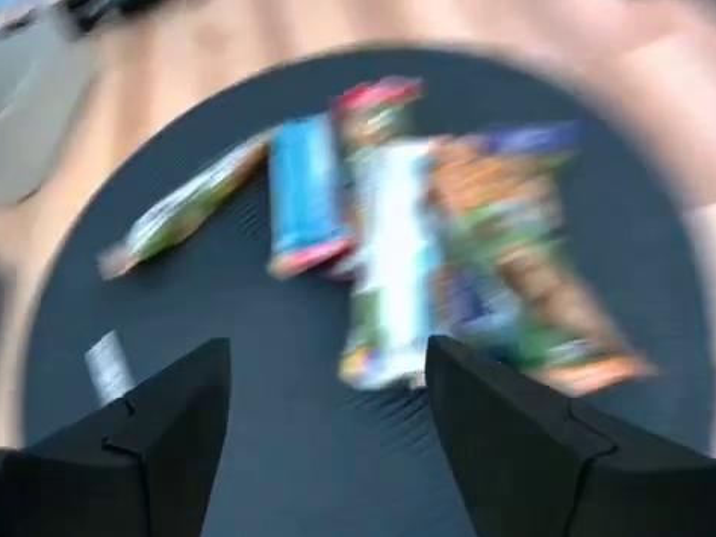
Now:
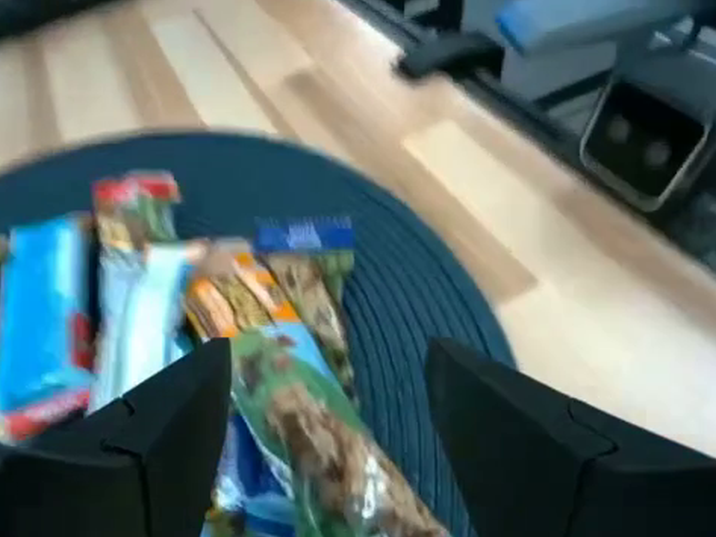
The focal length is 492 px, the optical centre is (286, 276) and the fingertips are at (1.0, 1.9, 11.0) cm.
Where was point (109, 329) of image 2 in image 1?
[364, 201]
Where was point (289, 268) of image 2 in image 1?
[513, 162]
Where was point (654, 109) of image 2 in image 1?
out of view
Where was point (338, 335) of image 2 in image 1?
[555, 212]
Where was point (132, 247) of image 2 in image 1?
[377, 141]
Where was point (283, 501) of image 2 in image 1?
[506, 315]
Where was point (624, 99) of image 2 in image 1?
out of view
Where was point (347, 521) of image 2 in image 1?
[550, 330]
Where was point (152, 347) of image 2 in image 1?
[399, 217]
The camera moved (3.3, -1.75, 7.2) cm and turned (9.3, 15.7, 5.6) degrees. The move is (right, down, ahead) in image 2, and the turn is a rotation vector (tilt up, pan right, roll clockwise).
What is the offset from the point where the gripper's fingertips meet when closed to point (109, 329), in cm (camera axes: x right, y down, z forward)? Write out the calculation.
In image 1: (364, 201)
Lens distortion: small
Without the rotation = (364, 201) rotated by (-9.3, -15.7, -5.6) degrees = (224, 281)
Disparity in x = 224 - 109 = 115 px
Pixels from centre = 224 - 286 = -62 px
Depth = (focal length × move right - pixels from centre × move ahead) / disparity = (492 × 3.3 - (-62) × 7.2) / 115 = (1623.6 - (-446.4)) / 115 = 2070 / 115 = 18.0 cm
Right of the camera = (x - centre x) × depth / focal length = (109 - 286) × 18.0 / 492 = -6.5 cm
Down from the camera = (y - centre y) × depth / focal length = (329 - 276) × 18.0 / 492 = 1.9 cm
From the fingertips = (right, down, depth) - fingertips = (-6.5, 1.9, 18.0) - (1.0, 1.9, 11.0) = (-7.5, 0.0, 7.0) cm
Would closing now pinch that exact spot? no
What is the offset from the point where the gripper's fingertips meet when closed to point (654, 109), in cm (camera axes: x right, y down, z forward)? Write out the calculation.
In image 1: out of view, so can't triangulate
Depth ≈ 18.0 cm
Right of the camera ≈ 13.7 cm
Down from the camera ≈ -6.2 cm
From the fingertips = (right, down, depth) - fingertips = (13.7, -6.2, 18.0) - (1.0, 1.9, 11.0) = (12.7, -8.1, 7.0) cm
Would closing now pinch that exact spot? no
